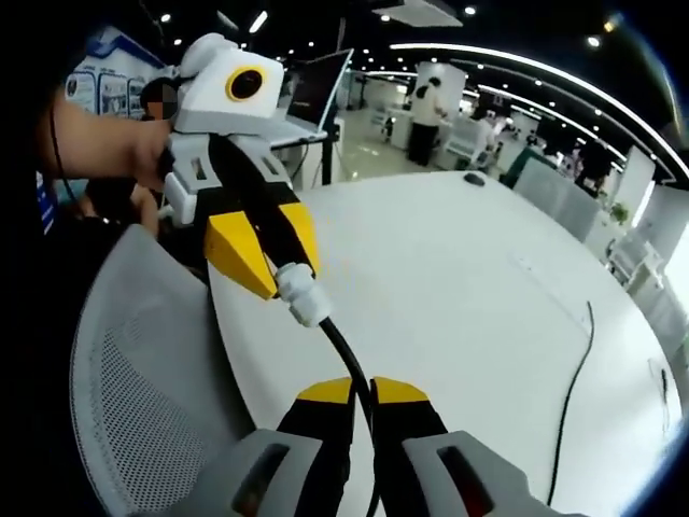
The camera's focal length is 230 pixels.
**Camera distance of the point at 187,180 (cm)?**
9.5

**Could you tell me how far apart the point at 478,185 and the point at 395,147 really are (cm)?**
365.2

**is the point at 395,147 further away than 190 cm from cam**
Yes

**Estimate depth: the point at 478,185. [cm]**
79.3

